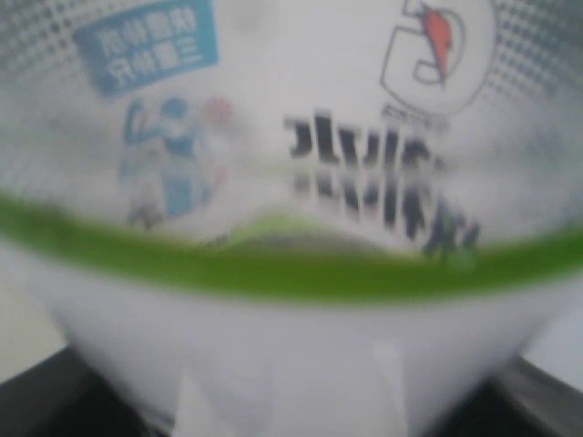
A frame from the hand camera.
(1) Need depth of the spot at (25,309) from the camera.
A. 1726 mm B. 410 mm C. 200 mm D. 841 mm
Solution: C
